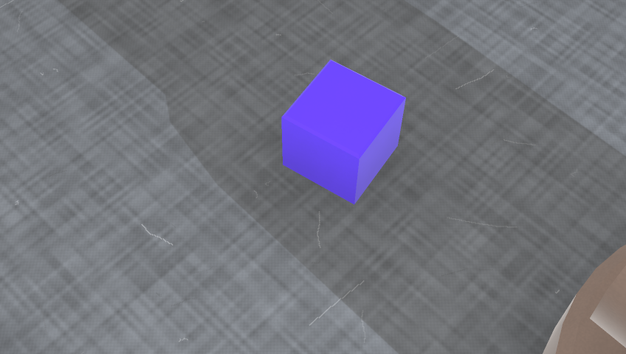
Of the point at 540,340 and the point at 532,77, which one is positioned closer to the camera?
the point at 540,340

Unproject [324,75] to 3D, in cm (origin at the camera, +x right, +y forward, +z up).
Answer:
(0.4, 31.0, 3.7)

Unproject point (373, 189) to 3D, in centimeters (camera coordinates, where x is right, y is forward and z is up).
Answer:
(2.3, 32.2, -0.5)

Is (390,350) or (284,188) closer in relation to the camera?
(390,350)

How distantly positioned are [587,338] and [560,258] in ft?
0.189

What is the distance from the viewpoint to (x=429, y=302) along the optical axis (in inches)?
11.69

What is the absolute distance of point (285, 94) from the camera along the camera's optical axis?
346 millimetres

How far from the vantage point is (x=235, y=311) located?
0.294m

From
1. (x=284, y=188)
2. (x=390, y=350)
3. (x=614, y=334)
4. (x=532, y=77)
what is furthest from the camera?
(x=532, y=77)

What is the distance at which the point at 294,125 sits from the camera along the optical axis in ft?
0.984

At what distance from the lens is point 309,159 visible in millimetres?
311

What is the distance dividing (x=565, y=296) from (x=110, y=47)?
0.208 meters

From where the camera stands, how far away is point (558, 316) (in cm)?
29.5

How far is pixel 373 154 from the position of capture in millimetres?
305

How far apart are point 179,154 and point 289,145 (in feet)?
0.152

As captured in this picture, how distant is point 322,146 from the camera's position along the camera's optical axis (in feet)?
0.983

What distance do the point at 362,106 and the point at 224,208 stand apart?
64 millimetres

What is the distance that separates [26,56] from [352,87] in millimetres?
144

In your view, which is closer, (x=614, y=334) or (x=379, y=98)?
(x=614, y=334)

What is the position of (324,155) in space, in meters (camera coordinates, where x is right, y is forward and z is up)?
(0.004, 0.303, 0.008)

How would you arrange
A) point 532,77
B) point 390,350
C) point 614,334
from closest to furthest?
1. point 614,334
2. point 390,350
3. point 532,77

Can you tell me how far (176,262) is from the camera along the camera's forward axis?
30.4 cm

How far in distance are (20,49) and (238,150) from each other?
107mm
